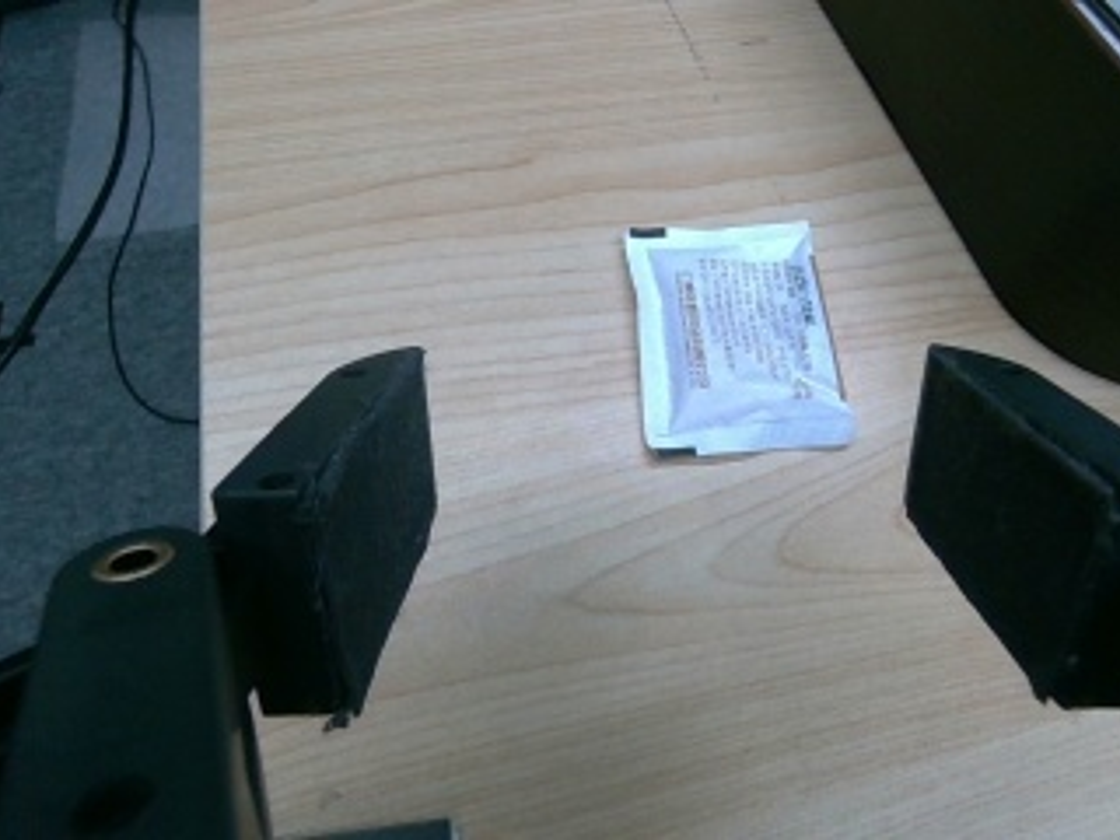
**Grasp planning: width of the sachet at [740, 334] in centimetres?**
4.7

